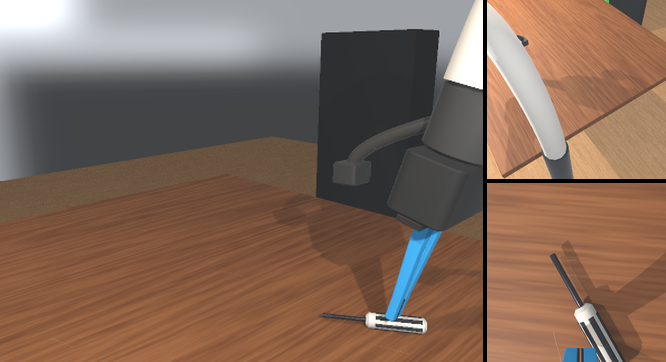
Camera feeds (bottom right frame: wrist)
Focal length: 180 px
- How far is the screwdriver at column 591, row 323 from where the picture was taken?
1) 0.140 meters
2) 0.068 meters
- 1
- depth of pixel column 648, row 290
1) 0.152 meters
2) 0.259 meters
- 1
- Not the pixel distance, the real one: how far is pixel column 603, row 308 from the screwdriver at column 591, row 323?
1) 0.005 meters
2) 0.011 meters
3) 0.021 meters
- 3
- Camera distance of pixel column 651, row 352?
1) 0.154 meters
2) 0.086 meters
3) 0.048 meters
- 1
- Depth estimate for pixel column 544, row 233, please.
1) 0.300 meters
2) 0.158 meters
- 2
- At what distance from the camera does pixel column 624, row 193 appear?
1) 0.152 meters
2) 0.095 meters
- 1
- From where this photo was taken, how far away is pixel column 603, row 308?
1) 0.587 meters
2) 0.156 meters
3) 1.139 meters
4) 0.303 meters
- 2
